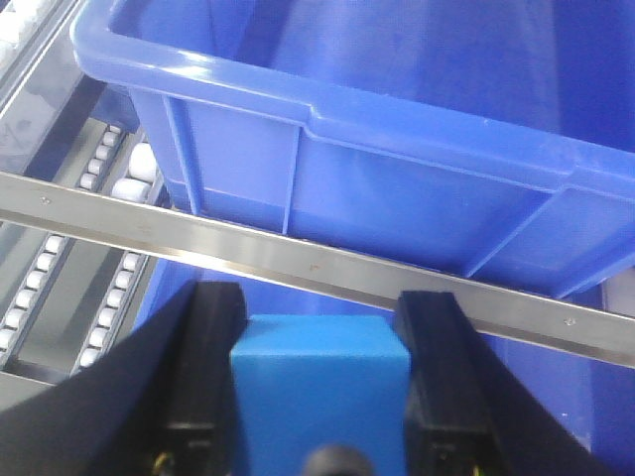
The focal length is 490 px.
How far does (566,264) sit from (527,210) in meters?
0.082

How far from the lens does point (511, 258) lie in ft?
1.049

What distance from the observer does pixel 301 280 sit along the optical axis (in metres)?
0.401

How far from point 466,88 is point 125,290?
71.1 cm

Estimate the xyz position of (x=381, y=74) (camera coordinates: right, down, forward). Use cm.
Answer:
(7.1, -13.3, 46.4)

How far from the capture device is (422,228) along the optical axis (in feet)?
1.013

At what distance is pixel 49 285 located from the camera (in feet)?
2.957

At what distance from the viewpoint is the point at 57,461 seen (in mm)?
57

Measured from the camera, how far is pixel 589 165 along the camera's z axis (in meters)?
0.218

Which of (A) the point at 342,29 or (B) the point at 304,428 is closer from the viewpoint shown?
(B) the point at 304,428

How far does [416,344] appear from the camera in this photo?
9.5 cm

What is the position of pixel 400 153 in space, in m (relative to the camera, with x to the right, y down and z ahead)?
(0.043, -0.028, 0.223)

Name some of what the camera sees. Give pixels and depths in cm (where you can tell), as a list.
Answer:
- blue block (317,381): 9.3 cm
- large blue bin (417,169)

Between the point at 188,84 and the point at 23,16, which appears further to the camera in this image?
the point at 23,16

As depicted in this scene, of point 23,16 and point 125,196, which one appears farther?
point 23,16

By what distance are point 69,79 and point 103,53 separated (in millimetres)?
209

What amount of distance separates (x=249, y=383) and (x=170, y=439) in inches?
0.74

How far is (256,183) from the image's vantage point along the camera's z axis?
0.309 meters
